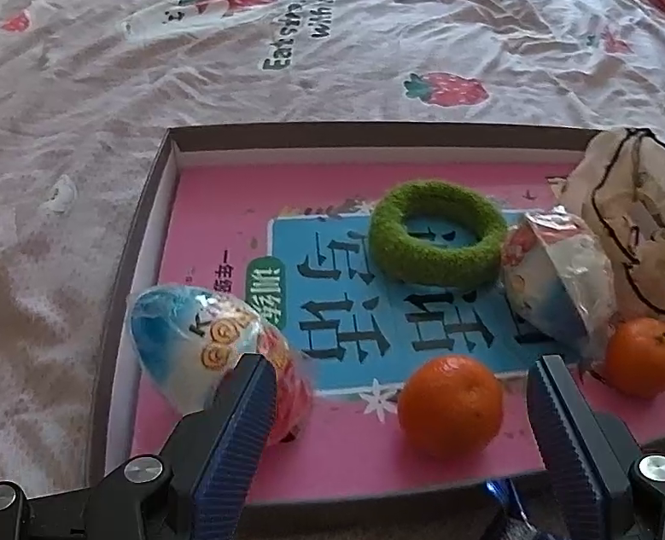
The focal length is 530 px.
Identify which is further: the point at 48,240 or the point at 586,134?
the point at 586,134

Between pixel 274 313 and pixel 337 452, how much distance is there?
0.250 ft

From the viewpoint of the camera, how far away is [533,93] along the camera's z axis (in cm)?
42.3

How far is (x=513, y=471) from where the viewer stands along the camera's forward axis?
19.1cm

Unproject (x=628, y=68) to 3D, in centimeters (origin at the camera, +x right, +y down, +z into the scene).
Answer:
(30.9, -21.1, 46.3)

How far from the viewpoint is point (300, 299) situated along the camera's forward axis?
254mm

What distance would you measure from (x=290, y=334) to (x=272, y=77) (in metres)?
0.248

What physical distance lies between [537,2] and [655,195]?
45.6cm

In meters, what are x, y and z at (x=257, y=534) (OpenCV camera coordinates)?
(-0.029, 0.095, 0.172)

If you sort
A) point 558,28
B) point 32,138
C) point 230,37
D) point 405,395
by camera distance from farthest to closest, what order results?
1. point 558,28
2. point 230,37
3. point 32,138
4. point 405,395

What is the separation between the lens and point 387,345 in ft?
0.771

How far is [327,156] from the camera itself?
0.325m

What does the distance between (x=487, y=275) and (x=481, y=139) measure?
0.118 metres

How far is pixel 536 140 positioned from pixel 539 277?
0.498 feet

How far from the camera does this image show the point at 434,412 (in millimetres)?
181

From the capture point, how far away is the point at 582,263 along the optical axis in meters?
0.208

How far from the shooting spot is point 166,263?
266 millimetres

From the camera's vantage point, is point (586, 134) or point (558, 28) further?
point (558, 28)

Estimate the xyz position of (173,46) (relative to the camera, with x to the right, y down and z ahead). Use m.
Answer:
(-0.146, -0.193, 0.423)

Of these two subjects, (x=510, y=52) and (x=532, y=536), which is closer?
(x=532, y=536)

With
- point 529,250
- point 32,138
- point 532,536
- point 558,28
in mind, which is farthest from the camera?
point 558,28

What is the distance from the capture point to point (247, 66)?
41.1cm
